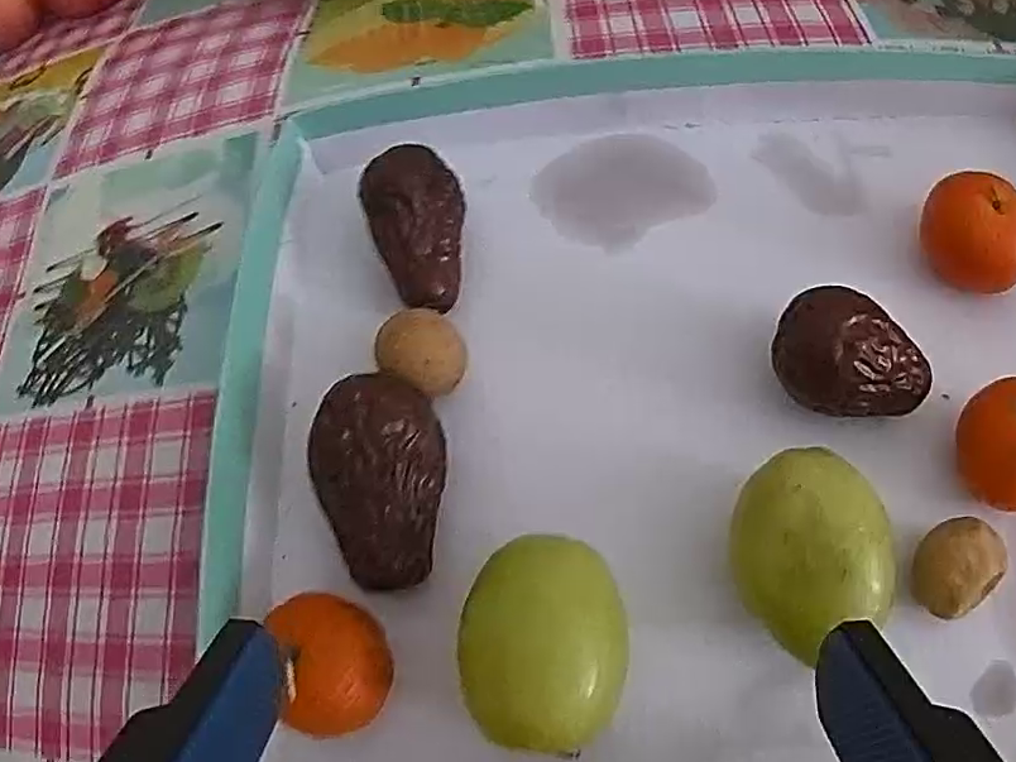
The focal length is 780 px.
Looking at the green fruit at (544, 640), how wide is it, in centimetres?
about 4 centimetres
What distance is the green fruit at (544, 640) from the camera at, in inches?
about 6 inches
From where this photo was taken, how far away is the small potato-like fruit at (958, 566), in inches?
about 7 inches
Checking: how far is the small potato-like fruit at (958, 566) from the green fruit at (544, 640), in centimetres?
about 10 centimetres
